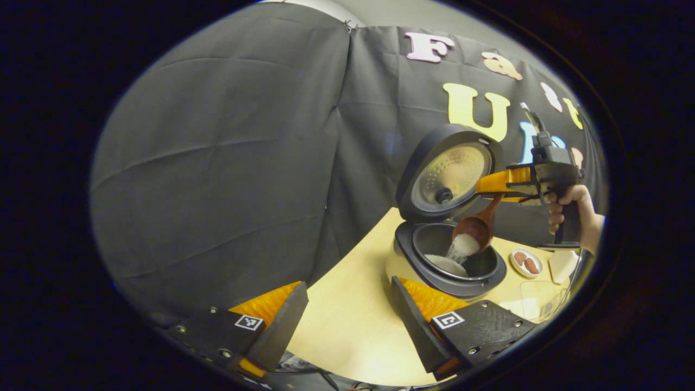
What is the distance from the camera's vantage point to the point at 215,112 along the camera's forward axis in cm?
38.2

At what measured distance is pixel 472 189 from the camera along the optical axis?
370mm

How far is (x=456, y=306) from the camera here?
7.5cm

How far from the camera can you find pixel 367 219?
3.252ft

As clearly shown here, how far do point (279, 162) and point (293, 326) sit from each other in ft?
2.25

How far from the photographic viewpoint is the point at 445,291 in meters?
0.21

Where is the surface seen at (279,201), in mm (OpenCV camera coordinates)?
(-298, -6, 713)

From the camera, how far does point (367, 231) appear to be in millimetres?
1019

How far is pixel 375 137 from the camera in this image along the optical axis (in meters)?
0.82

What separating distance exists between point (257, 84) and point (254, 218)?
2.038 feet

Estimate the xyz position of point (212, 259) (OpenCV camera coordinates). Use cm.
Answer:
(-54.9, 26.2, 50.2)

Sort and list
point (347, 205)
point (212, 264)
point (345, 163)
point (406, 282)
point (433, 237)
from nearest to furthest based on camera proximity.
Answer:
point (406, 282) < point (433, 237) < point (212, 264) < point (345, 163) < point (347, 205)

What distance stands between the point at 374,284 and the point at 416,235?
0.18 meters

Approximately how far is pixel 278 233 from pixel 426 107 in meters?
0.99

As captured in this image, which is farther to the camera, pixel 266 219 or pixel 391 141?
pixel 391 141

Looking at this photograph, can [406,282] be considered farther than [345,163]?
No

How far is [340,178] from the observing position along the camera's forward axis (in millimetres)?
962

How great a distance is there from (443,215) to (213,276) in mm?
890

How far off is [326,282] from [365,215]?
62.4 cm

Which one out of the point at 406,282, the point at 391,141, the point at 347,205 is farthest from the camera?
the point at 347,205

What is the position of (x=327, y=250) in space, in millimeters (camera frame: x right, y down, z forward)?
(-137, 358, 1092)

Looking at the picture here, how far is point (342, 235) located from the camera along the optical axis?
110.8cm

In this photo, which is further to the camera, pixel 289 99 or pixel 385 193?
pixel 385 193
